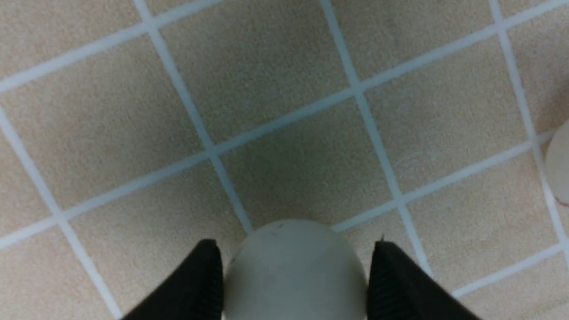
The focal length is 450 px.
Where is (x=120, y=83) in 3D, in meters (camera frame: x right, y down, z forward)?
(-0.044, -0.020, 0.122)

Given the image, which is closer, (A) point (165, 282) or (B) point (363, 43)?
(A) point (165, 282)

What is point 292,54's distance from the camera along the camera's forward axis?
128 millimetres

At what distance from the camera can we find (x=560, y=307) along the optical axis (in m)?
0.159

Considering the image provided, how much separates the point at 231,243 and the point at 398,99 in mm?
67

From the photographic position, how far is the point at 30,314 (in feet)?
0.428

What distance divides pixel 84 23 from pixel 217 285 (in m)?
0.075

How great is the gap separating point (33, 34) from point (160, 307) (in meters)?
0.080

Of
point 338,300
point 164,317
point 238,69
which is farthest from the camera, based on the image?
point 238,69

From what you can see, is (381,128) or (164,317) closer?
(164,317)

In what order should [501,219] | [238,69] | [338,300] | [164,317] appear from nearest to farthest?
[164,317] → [338,300] → [238,69] → [501,219]

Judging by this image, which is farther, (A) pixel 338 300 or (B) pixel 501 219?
(B) pixel 501 219

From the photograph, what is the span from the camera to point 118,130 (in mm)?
124

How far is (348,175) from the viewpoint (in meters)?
0.138

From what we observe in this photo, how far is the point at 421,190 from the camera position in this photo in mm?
142

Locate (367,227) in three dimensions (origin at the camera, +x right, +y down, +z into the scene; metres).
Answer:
(0.026, 0.021, 0.142)

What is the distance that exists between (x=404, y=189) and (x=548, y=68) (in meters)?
0.059

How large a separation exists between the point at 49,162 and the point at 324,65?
0.265 feet

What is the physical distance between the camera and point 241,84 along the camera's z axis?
0.419 feet

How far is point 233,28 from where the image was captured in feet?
0.408

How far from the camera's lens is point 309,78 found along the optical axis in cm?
13.0

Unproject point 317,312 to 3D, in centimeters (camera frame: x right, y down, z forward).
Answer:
(0.8, 3.5, 10.4)

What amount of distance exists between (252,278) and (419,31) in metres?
0.085
